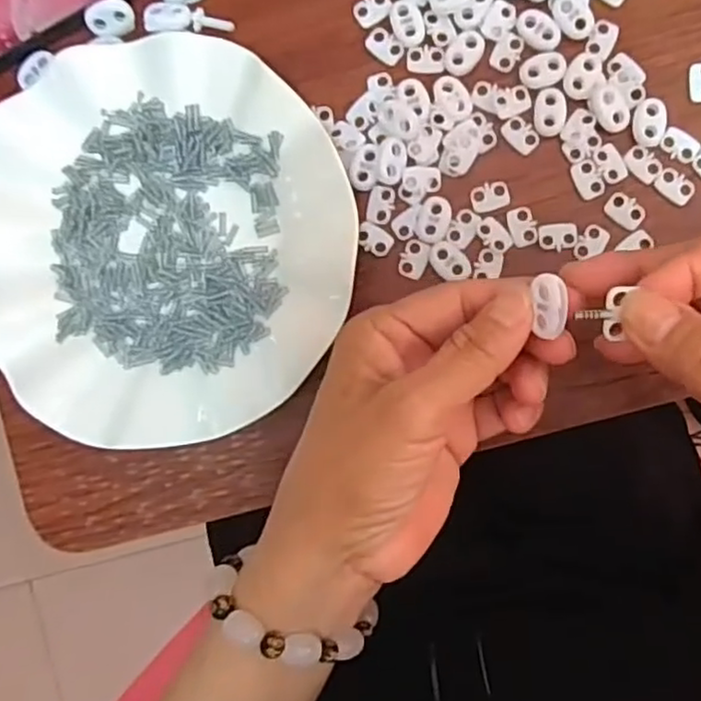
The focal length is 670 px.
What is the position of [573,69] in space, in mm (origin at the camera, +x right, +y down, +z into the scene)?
(108, -136, 305)

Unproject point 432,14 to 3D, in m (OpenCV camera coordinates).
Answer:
(0.041, -0.164, 0.318)

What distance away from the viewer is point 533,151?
0.313m

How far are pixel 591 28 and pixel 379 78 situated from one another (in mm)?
106

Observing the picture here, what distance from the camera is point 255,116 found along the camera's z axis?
32.2cm

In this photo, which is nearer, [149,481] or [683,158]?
[683,158]

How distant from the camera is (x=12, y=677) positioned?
60.61 inches

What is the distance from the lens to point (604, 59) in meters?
0.304

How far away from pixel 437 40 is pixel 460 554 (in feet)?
0.841

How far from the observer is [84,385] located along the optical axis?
1.127ft

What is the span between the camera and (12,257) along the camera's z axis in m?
0.346

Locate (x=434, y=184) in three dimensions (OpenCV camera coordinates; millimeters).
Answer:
(42, -81, 321)

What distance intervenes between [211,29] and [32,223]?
0.129 meters

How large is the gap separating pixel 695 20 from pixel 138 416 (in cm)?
32.8

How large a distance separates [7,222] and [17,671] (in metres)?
1.501

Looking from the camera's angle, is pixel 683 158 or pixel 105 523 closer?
pixel 683 158

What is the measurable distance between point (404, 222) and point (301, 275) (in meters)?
0.056

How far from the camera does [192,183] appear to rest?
0.339m

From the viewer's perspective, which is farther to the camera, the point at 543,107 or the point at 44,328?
the point at 44,328

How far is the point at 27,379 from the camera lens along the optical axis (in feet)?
1.119

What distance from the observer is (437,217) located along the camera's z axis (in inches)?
12.60
